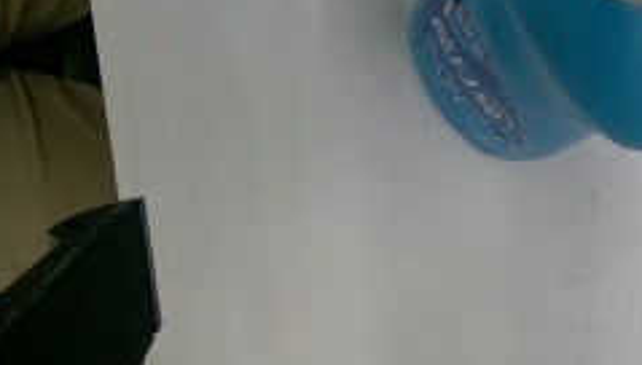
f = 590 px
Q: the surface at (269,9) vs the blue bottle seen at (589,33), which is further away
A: the surface at (269,9)
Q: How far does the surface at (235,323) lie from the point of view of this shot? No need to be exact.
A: 30 centimetres
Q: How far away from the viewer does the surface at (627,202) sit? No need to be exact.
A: 29 centimetres
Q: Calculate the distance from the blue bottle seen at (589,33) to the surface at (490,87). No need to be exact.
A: 7 centimetres
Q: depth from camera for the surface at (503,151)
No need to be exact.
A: 26 centimetres
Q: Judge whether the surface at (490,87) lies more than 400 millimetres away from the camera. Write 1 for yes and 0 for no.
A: 0
